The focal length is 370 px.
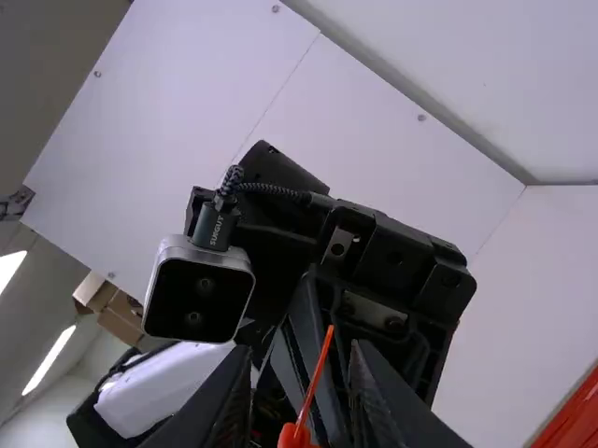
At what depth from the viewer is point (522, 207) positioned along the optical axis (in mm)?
829

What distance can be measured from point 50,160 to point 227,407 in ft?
3.275

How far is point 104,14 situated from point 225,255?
90.7cm

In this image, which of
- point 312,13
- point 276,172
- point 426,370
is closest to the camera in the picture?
point 426,370

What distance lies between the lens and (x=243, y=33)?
2.689ft

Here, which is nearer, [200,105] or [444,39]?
[444,39]

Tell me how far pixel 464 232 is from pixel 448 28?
0.459 m

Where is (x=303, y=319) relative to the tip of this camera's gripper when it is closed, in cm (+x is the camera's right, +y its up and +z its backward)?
(0.0, -0.2, -5.2)

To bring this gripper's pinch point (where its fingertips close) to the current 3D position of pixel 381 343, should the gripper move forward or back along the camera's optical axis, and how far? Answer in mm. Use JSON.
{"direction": "forward", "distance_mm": 48}

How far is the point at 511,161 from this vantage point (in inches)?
33.69

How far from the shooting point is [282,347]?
16.1cm

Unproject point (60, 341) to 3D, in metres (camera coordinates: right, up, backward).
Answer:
(-2.572, -1.210, -3.887)

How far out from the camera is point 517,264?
0.723 meters

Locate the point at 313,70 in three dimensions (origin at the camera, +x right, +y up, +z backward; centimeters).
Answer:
(3.0, 35.8, -82.7)

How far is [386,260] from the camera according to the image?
0.157 m

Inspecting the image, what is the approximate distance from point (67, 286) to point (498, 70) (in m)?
4.026

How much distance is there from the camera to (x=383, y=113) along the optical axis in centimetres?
83.8

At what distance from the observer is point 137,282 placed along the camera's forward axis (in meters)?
0.881

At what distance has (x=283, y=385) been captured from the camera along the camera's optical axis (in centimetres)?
15.2

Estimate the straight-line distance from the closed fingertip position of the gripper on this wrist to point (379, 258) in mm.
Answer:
74

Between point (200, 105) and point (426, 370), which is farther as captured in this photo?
point (200, 105)

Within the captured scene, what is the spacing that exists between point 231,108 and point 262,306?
735mm

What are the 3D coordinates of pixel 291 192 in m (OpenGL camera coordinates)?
(-0.005, 0.021, -0.221)

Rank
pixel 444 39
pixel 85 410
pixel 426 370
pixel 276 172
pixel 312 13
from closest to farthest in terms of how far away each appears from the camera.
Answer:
pixel 426 370
pixel 276 172
pixel 85 410
pixel 444 39
pixel 312 13

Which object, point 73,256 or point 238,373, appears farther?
point 73,256

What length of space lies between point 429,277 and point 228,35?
839mm

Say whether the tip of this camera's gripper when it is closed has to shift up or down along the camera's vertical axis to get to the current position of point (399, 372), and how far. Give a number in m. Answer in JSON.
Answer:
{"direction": "down", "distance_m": 0.022}
